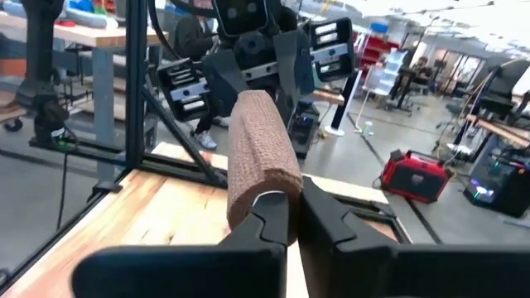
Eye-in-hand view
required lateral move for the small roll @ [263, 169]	left
